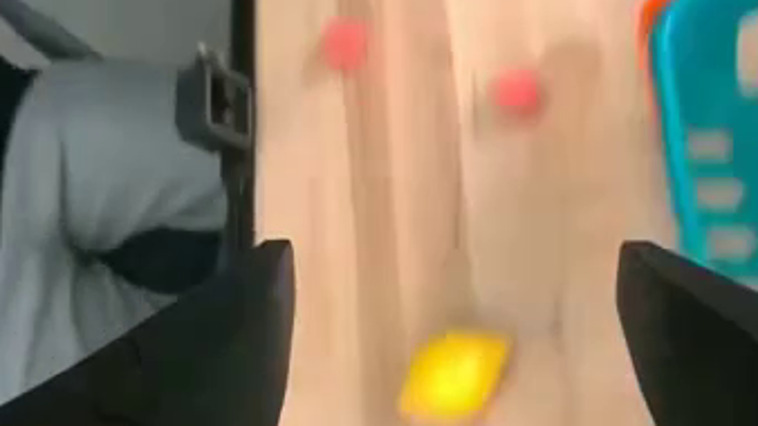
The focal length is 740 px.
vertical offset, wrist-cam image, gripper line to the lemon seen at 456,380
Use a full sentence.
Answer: Measured in the wrist cam image, the lemon seen at 456,380's vertical distance from the end effector's aim line is 19 centimeters down.
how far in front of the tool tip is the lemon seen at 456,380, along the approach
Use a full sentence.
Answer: Looking down the gripper's axis, the fingertips are behind the lemon seen at 456,380 by 21 centimeters.
